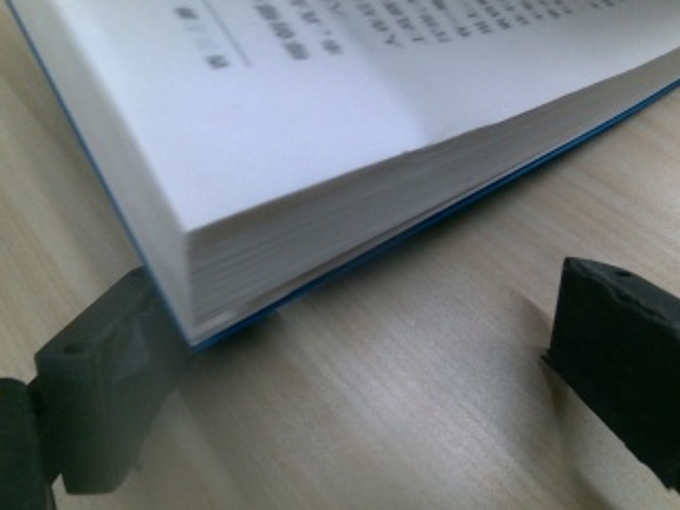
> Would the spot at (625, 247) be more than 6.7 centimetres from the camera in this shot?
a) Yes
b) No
a
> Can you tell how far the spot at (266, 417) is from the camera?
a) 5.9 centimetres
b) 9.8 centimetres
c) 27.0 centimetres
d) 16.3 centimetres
b
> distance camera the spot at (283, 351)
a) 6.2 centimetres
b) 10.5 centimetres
b
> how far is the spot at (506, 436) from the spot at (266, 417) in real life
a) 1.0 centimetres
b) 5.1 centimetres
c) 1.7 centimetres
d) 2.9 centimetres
b
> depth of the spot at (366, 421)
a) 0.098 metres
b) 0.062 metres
a
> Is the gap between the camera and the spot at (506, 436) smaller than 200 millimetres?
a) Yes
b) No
a
